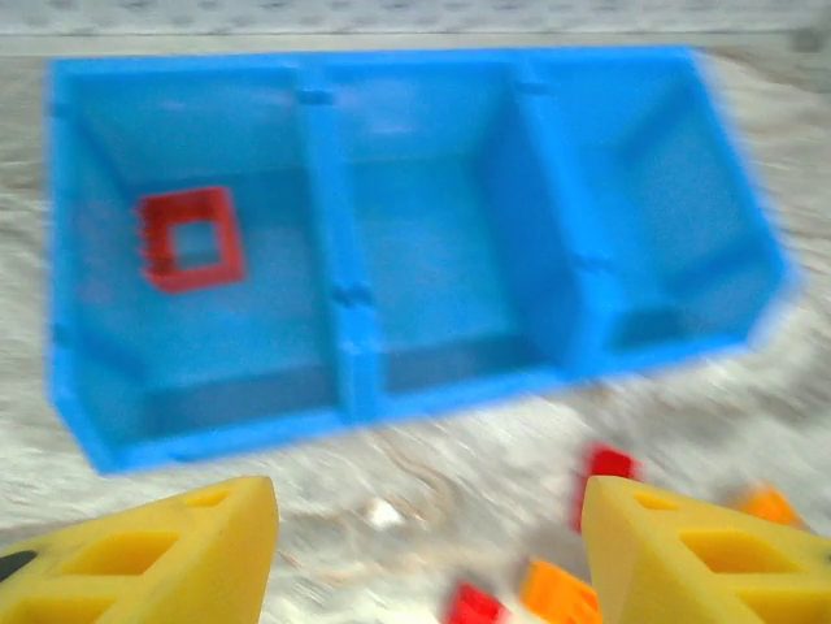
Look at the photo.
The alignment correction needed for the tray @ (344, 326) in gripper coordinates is 4.5 cm to the left and 5.4 cm down.
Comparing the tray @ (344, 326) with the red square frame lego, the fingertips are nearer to the tray.
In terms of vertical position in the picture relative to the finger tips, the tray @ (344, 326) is further up.
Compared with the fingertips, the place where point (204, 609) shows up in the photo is lower.
